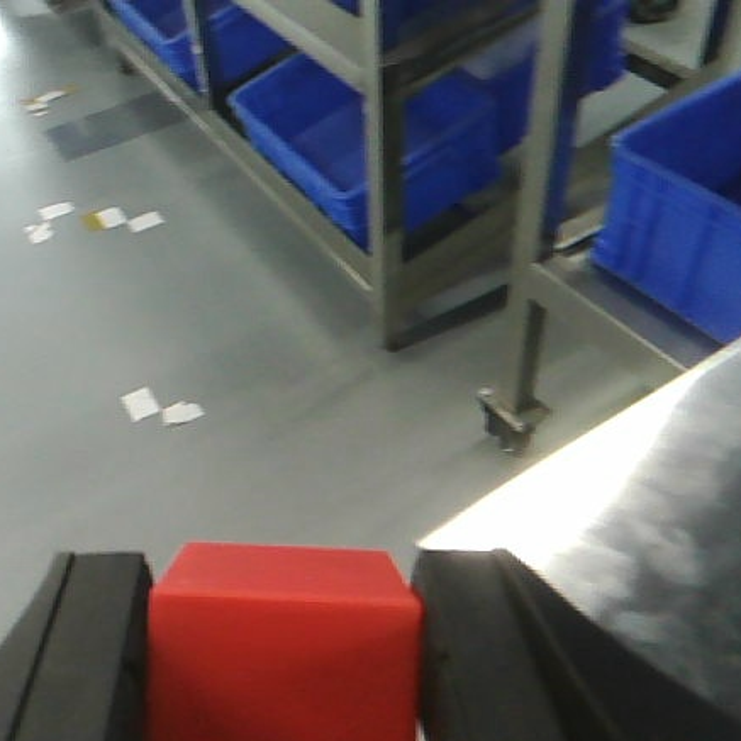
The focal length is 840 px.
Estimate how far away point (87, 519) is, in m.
1.264
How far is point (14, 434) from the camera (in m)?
1.382
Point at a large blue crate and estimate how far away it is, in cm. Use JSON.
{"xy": [713, 219], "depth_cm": 87.4}
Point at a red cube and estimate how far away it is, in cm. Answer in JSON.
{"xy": [284, 687], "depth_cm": 10.1}
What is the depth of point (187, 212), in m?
1.752
